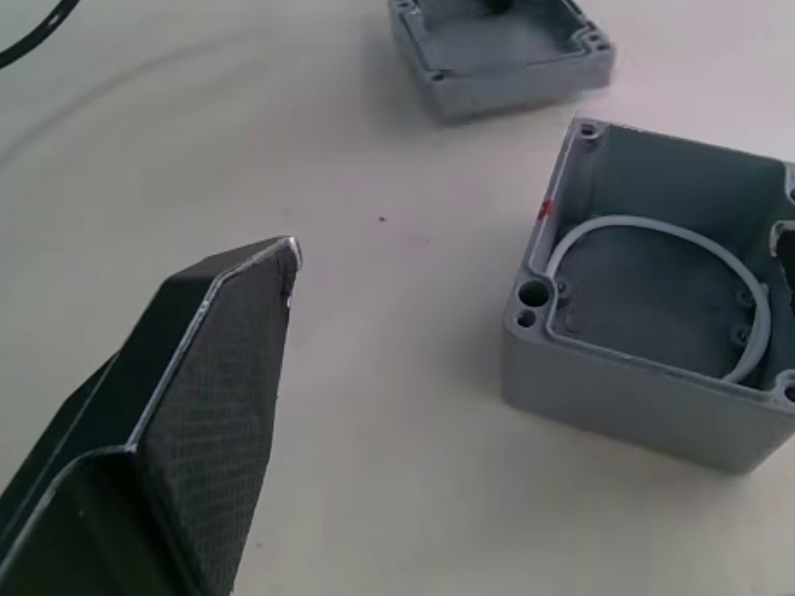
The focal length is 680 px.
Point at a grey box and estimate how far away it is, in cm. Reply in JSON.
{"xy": [600, 373], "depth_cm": 15.6}
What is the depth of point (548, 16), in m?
0.286
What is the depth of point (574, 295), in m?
0.200
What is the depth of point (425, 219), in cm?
23.0
